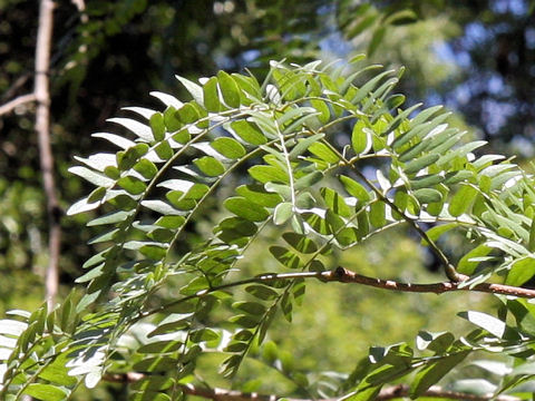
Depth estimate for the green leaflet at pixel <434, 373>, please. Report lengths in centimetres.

58.6

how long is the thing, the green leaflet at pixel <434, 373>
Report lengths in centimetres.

3.2

